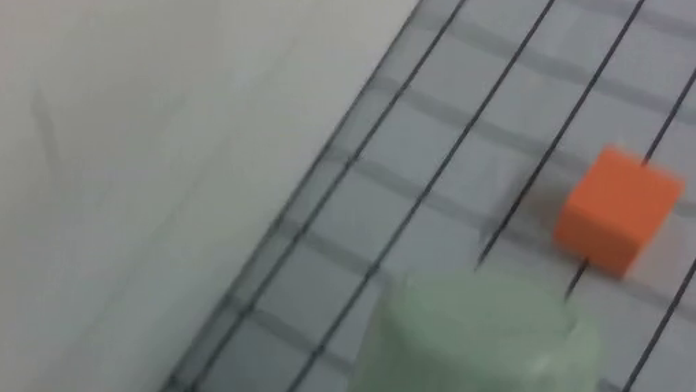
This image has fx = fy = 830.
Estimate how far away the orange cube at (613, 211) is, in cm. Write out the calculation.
Actual span ≈ 4.8 cm
Opposite edges: (584, 256), (645, 164)
Apparent span = √((645 − 584)² + (256 − 164)²) = 110 px
Depth = focal length × actual span ÷ apparent span = 830 × 4.8 ÷ 110 = 36.2 cm
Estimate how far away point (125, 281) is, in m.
0.331
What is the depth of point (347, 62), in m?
0.410
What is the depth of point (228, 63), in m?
0.315
